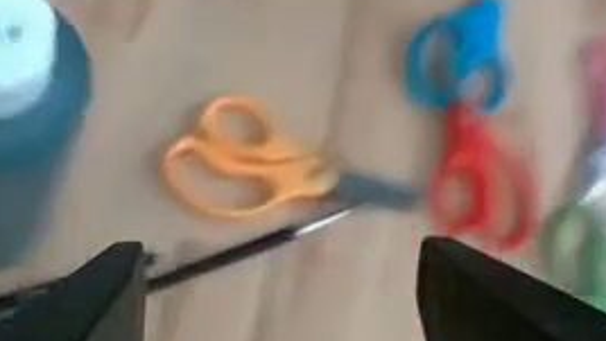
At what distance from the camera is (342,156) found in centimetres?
36.2

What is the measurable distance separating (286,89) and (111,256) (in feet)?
0.89

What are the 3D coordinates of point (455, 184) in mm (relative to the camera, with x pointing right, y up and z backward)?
(76, -7, -381)

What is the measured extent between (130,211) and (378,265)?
4.70 inches

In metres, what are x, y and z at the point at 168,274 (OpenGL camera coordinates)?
(-0.057, -0.044, -0.308)

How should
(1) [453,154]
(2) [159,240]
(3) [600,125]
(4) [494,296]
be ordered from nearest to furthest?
(4) [494,296]
(2) [159,240]
(1) [453,154]
(3) [600,125]

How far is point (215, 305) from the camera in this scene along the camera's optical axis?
1.031ft

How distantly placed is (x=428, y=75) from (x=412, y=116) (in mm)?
24

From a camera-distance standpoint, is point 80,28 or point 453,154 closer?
point 80,28

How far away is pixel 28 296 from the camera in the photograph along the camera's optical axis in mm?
283

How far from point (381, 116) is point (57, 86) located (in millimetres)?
229

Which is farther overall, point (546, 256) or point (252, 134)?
point (546, 256)

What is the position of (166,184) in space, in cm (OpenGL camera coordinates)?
(-6.1, -0.6, -32.2)

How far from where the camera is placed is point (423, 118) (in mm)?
388

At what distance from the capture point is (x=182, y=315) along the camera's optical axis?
1.008ft

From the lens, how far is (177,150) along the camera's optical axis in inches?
12.71

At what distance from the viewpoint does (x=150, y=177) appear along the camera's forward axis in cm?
32.0

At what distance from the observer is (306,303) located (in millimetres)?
331

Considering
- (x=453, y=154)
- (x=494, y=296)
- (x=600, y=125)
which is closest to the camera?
(x=494, y=296)

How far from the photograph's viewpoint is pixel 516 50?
0.43 metres

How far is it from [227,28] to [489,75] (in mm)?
149

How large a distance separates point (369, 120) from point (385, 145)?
0.58 inches
